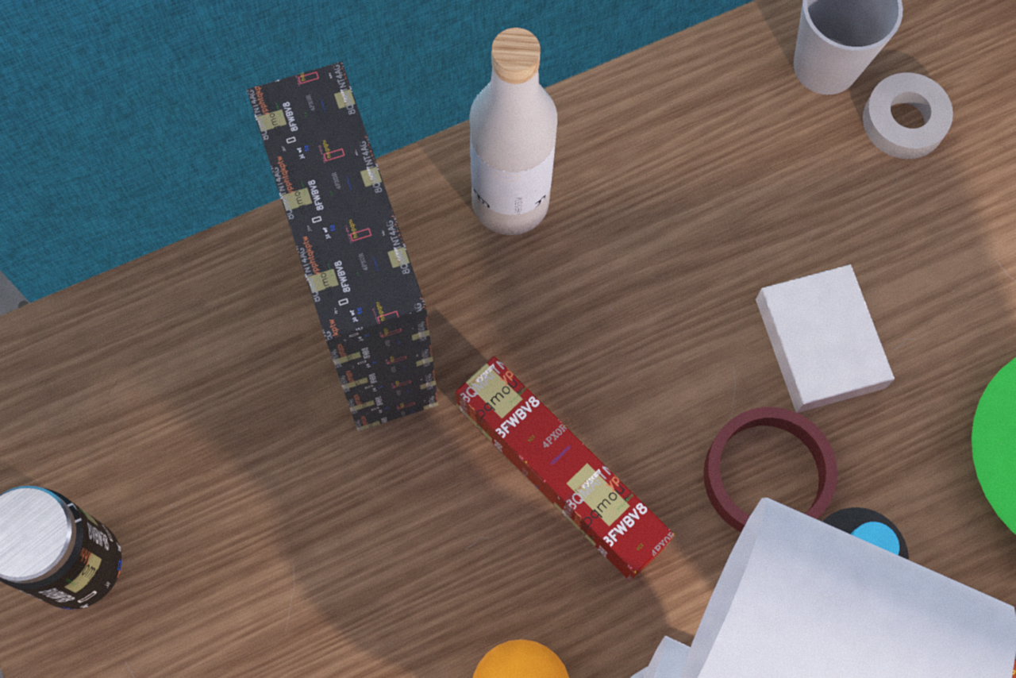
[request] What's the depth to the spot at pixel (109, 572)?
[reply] 97.9 centimeters.
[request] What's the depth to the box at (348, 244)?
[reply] 85.6 centimeters.
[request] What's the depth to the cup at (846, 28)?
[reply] 112.8 centimeters.
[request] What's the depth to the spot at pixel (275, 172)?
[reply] 86.9 centimeters.
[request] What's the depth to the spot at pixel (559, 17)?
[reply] 180.7 centimeters.
